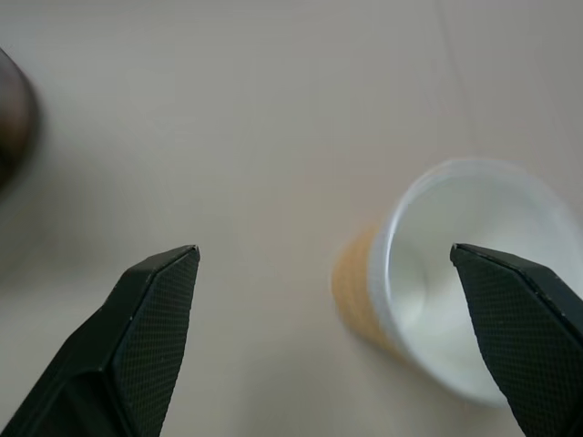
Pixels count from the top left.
(1) Please tell me the depth of the surface at (350, 284) as seen from the camera.
Solution: approx. 164 mm
(2) Report the depth difference of the surface at (433, 45) with respect to the surface at (40, 95).
Solution: approx. 74 mm
(3) Please compute the straight-line distance between the surface at (56, 105) and the surface at (158, 361).
Solution: approx. 167 mm
(4) Depth reading at the surface at (56, 105)?
Solution: approx. 181 mm
(5) Let me know the depth of the surface at (475, 307).
Solution: approx. 91 mm
(6) Which one is less deep in the scene, the surface at (332, 253) or the surface at (158, 361)?
Solution: the surface at (158, 361)
